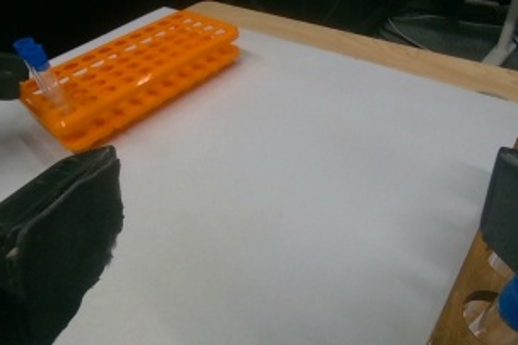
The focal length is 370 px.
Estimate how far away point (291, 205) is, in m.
0.30
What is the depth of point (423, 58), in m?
0.48
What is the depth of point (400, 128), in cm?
35.6
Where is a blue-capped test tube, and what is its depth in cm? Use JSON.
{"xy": [28, 48], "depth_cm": 31.2}
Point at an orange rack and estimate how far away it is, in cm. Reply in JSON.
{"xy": [123, 79], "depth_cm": 39.9}
